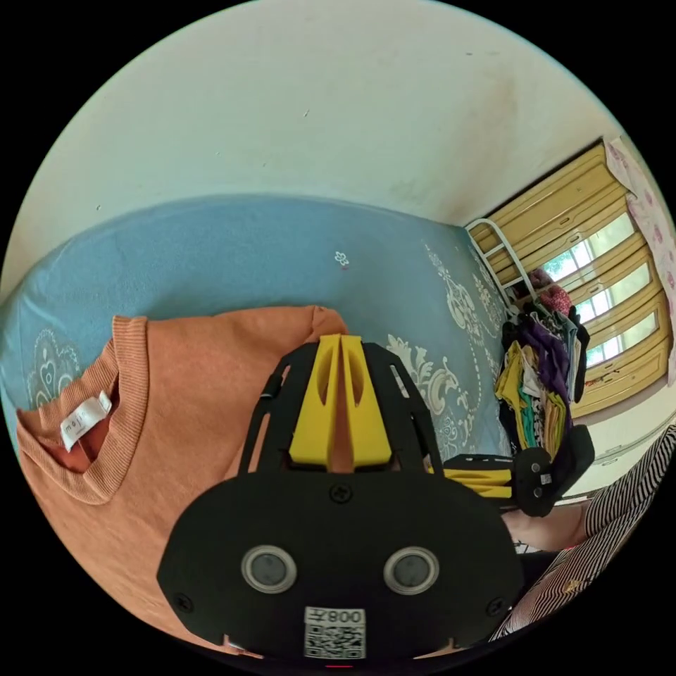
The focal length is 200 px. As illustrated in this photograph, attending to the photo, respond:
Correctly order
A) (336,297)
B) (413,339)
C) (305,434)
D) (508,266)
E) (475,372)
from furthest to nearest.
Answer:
(508,266) > (475,372) > (413,339) > (336,297) > (305,434)

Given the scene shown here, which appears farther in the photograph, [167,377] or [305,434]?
[167,377]

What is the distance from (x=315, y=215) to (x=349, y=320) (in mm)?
201

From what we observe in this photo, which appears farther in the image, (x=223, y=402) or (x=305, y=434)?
(x=223, y=402)

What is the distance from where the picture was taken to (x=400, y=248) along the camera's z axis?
17.04 inches

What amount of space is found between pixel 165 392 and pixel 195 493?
0.276ft

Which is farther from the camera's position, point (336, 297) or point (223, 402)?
point (336, 297)

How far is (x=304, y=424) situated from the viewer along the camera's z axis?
7.2 centimetres

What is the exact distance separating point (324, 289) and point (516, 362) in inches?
28.30

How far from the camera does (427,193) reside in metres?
0.518

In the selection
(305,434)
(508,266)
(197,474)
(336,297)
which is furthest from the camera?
(508,266)

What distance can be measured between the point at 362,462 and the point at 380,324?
0.256 meters

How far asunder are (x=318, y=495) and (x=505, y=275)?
1.714 m

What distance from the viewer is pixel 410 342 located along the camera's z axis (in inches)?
13.08

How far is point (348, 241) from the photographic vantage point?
0.324m

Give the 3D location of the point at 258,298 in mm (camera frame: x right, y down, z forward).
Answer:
(-88, -48, 200)

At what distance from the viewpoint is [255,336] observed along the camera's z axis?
0.171m

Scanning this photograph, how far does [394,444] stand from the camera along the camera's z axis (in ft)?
0.212

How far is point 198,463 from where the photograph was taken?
0.116m

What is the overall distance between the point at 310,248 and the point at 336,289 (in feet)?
0.238

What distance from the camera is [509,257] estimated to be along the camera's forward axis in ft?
3.393

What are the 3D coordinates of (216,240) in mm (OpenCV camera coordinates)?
(-148, -124, 192)

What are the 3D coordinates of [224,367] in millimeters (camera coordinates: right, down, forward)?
(-96, 20, 149)
